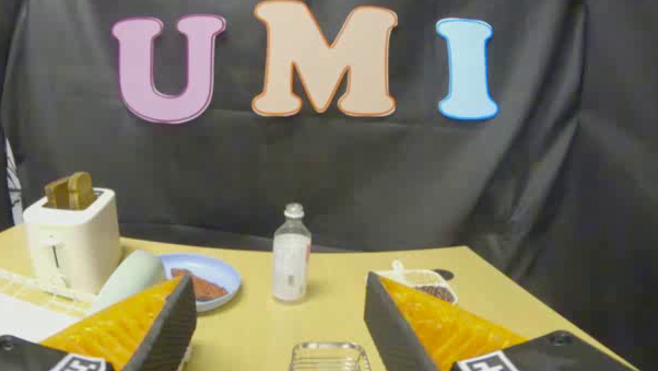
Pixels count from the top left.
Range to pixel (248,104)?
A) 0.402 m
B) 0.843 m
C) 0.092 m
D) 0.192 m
B) 0.843 m

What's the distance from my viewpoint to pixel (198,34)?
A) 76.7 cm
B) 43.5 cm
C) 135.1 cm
A) 76.7 cm

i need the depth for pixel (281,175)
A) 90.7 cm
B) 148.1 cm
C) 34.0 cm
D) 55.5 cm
A) 90.7 cm

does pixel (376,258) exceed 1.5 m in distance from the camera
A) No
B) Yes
A) No

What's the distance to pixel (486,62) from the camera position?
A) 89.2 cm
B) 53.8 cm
A) 89.2 cm

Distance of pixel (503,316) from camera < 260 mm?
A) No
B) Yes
A) No

